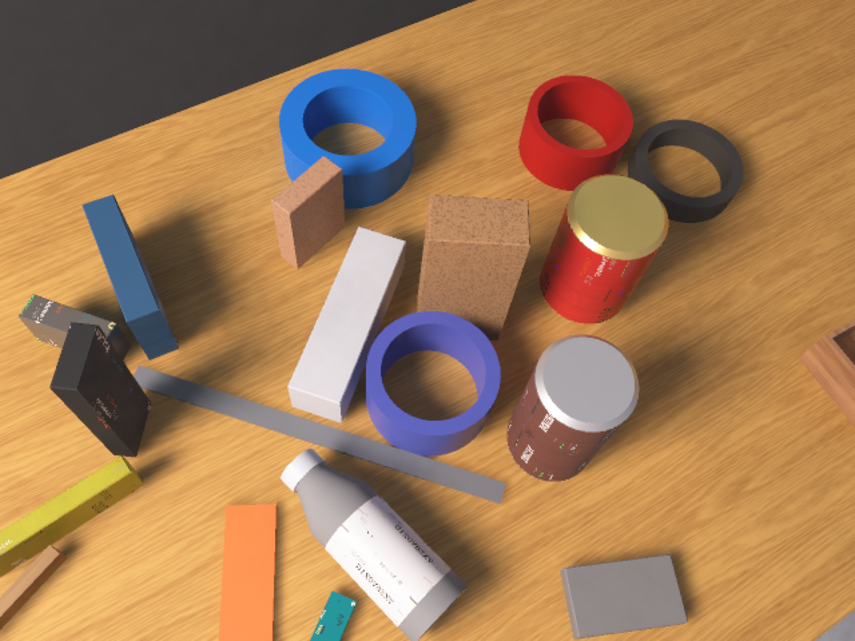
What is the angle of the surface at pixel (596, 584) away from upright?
90 deg.

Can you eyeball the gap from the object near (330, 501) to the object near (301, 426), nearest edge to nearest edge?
1.9cm.

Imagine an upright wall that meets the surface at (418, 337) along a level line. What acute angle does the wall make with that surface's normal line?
90 deg.

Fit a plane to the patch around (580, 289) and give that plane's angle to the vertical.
0 deg.

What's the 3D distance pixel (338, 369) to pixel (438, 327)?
8.1cm.

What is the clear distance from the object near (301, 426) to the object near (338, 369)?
0.6cm.

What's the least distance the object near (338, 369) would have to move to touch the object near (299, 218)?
2.6cm.

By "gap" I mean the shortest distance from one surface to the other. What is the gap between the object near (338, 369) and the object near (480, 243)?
2.0cm.

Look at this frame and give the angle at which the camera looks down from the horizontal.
63 deg.

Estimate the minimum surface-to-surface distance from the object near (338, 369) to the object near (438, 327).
0.6cm.

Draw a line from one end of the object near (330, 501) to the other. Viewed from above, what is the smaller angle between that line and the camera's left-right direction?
45 deg.

